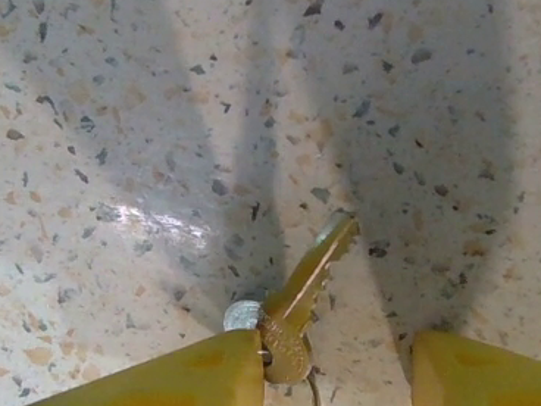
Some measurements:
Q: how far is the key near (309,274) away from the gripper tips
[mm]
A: Approximately 15 millimetres
